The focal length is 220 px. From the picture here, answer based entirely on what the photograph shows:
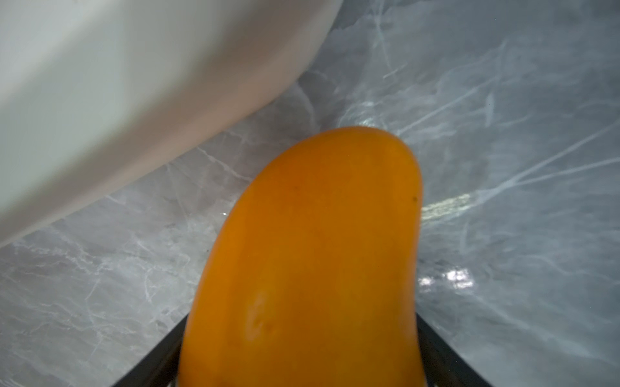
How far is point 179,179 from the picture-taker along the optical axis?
111mm

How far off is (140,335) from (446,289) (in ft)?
0.553

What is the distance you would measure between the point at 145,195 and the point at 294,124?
0.290 feet

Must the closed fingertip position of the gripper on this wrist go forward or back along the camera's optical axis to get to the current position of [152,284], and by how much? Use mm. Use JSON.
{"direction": "forward", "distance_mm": 28}

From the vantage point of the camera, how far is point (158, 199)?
11.5cm

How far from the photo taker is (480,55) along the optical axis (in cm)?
8.1

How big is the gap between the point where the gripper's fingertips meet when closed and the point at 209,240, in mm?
58

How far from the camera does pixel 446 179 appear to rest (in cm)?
8.8

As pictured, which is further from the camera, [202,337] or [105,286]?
[105,286]

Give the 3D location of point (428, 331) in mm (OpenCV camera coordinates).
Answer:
(43, 46, 75)

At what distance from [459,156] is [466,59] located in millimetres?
34

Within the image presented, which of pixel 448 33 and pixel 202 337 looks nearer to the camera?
pixel 202 337

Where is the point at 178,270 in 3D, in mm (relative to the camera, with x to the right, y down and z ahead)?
(-68, 41, 119)

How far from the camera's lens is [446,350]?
68 millimetres

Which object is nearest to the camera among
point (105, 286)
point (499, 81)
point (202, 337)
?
point (202, 337)

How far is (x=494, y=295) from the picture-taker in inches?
3.59

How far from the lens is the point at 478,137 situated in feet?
0.276

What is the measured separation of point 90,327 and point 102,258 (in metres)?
0.047

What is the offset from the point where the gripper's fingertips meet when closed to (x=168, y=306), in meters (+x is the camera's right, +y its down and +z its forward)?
(-0.077, 0.012, 0.028)

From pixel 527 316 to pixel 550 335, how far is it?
0.011 m

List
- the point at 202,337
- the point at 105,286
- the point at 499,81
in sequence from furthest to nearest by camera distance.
the point at 105,286, the point at 499,81, the point at 202,337

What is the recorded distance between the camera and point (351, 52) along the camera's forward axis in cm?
8.8

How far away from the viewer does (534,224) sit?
8.5cm

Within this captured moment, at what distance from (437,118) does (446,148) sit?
0.039 ft

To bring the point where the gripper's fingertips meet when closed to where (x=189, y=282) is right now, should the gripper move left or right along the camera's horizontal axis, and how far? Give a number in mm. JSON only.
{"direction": "left", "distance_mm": 63}

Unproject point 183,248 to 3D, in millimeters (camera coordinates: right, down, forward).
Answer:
(-64, 29, 116)
